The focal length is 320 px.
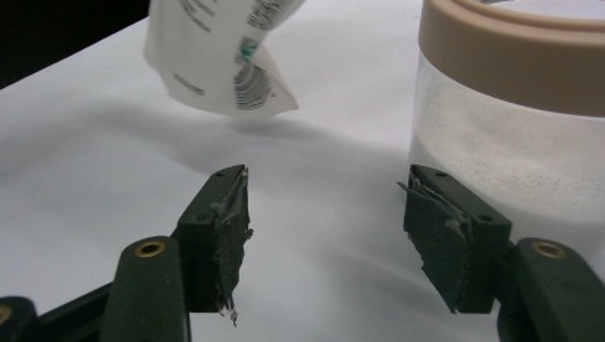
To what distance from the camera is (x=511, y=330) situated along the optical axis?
6.4 centimetres

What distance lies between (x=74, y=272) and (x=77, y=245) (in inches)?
0.66

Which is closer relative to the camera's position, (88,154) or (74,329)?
(74,329)

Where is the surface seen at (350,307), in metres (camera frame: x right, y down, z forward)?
(0.019, 0.053, 0.124)

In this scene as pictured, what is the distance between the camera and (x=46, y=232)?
17.6 cm

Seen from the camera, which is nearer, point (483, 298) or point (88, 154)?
point (483, 298)

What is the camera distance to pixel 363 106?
21.5cm

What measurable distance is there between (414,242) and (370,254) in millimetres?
47

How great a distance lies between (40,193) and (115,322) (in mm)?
205

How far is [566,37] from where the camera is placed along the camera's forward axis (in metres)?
0.064

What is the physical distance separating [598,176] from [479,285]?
0.051 m

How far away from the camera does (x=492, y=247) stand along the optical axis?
0.069 meters

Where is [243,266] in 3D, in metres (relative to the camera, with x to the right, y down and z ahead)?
(-0.027, 0.043, 0.144)

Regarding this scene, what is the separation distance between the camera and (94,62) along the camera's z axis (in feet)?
1.110

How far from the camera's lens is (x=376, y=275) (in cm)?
13.2

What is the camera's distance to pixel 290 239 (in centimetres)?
15.0

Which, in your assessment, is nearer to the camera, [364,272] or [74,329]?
[74,329]
